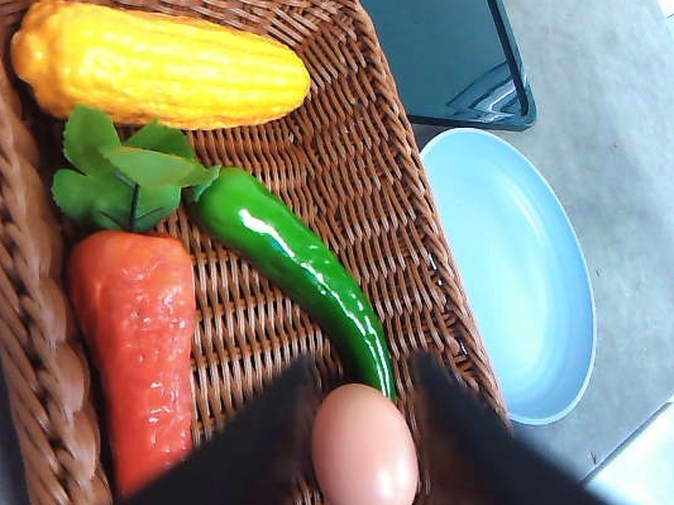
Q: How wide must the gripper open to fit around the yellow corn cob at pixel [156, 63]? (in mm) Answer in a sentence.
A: To grasp the yellow corn cob at pixel [156, 63], the gripper must open about 41mm.
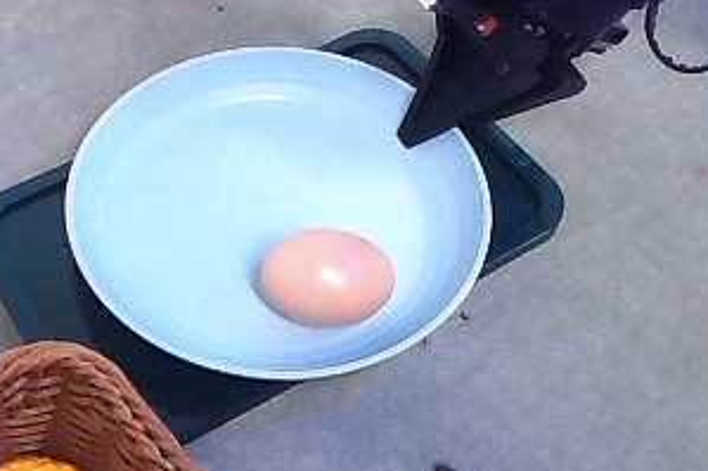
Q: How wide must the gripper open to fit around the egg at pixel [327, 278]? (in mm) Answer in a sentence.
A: To grasp the egg at pixel [327, 278], the gripper must open about 63mm.
